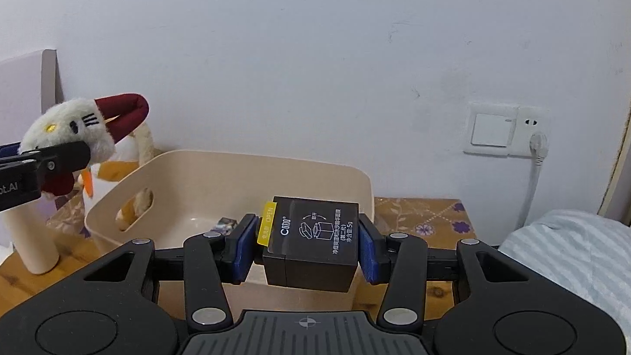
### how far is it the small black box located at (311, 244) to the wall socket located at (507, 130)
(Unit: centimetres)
Around 48.2 cm, point to point.

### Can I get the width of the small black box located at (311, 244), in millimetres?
It's about 34 mm across.

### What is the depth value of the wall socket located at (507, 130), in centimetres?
Looks like 46.5 cm.

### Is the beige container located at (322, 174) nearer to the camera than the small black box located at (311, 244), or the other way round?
The small black box is closer to the camera.

